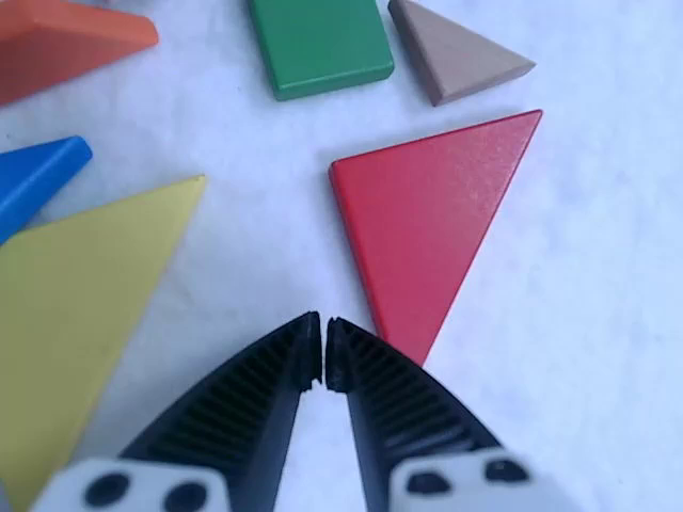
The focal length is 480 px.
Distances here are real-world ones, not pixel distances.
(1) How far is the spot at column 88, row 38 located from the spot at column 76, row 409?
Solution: 8.9 centimeters
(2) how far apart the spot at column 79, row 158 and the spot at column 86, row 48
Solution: 2.6 centimeters
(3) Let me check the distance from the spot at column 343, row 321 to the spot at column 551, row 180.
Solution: 8.3 centimeters
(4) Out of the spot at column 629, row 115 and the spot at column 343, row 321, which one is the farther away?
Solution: The spot at column 629, row 115
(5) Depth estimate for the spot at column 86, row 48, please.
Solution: 11.3 centimeters
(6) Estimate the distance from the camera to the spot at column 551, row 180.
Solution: 15.4 centimeters
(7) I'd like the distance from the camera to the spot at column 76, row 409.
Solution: 12.0 centimeters
